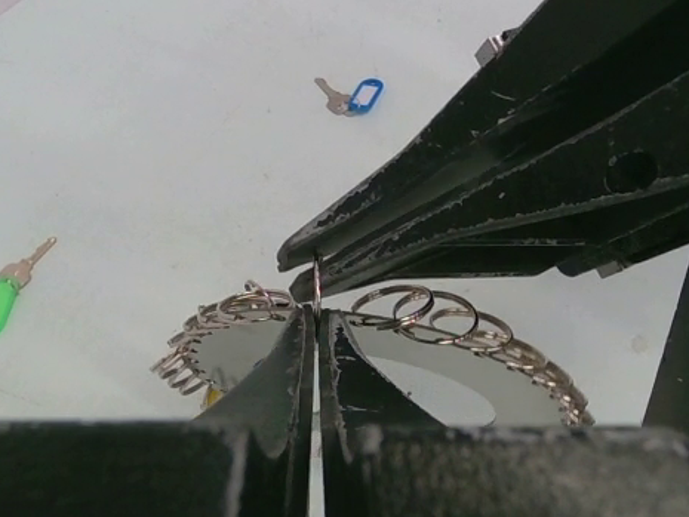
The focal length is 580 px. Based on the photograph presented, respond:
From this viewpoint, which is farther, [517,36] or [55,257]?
[55,257]

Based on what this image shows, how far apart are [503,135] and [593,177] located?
2.0 centimetres

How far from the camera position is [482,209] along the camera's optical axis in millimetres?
127

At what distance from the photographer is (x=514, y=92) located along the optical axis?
11.9 centimetres

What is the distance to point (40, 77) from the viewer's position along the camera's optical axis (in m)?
0.547

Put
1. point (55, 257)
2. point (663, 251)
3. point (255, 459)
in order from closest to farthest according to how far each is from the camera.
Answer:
point (255, 459), point (663, 251), point (55, 257)

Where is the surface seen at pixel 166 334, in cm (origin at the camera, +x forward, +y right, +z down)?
(40.5, -12.6, 5.3)

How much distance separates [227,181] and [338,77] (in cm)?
15.6

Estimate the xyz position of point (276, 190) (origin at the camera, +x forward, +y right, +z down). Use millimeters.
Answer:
(474, -56, -56)

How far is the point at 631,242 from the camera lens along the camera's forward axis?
0.155 metres

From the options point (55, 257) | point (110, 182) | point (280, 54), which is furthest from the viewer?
point (280, 54)

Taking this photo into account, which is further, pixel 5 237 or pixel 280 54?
pixel 280 54

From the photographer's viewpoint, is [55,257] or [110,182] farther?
[110,182]

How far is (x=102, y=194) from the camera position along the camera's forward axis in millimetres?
472

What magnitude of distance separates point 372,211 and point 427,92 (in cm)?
43.0

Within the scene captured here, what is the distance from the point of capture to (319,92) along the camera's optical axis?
536 mm

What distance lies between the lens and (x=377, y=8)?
0.603m

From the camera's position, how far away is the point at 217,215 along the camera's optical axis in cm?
46.0

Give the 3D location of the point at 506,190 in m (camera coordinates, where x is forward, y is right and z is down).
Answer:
(0.124, 0.034, -0.015)

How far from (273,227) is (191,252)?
0.066 m

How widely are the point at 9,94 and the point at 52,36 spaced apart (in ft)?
0.285

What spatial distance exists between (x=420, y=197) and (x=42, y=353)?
0.358m

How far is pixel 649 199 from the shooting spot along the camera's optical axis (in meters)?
0.137
